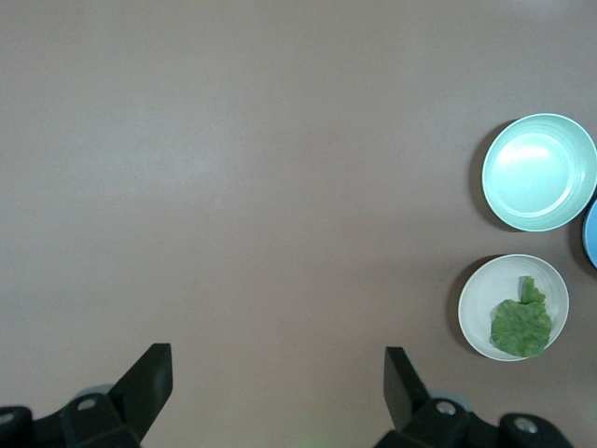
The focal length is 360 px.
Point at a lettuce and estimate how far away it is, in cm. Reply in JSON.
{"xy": [521, 323], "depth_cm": 64.4}
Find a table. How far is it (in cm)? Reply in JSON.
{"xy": [278, 365], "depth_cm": 67.1}
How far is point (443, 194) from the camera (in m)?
0.633
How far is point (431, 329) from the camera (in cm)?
66.5
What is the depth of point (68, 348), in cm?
66.3
